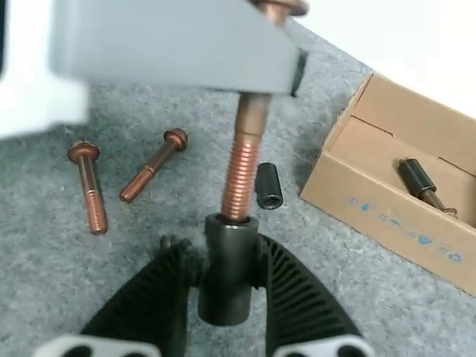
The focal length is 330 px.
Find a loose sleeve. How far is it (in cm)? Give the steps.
Pixel: (269, 186)
Opposite edges: (262, 163), (271, 209)
Span in the image = √((271 − 262)² + (209 − 163)²) = 47 px
True span ≈ 3.8 cm
Distance from the camera = focal length × true span / span in the image = 330 × 3.8 / 47 = 26.7 cm
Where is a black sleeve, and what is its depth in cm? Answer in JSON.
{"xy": [226, 286], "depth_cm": 11.5}
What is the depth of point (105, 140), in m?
0.261
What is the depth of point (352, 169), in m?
0.230
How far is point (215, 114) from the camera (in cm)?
31.3
